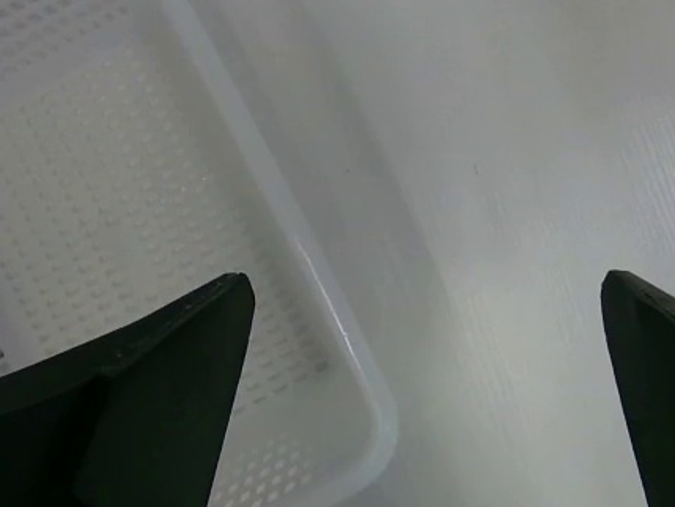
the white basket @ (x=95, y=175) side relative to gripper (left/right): Left
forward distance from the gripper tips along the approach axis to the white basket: 20.0 centimetres
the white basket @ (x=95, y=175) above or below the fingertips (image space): Above
